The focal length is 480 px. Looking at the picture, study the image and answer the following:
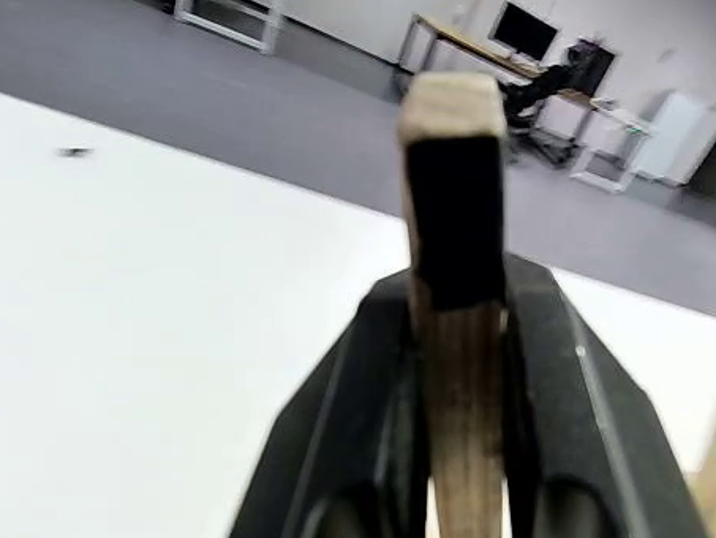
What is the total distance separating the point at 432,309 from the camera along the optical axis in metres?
0.068

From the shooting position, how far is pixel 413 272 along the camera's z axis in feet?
0.220

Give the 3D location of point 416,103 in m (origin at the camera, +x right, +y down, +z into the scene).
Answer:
(0.008, -0.022, 0.064)

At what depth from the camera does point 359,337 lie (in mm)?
70

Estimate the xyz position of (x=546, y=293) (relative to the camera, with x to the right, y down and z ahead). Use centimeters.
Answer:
(2.9, 0.4, 7.0)

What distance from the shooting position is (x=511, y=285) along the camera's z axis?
7.2 cm

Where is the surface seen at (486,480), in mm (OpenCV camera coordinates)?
(23, 37, 84)

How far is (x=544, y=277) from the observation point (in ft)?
0.242

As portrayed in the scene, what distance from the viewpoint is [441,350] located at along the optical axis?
0.071 m

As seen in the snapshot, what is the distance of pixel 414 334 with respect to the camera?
0.236 ft

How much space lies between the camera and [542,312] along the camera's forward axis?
2.63 inches

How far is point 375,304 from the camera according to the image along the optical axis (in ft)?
0.246
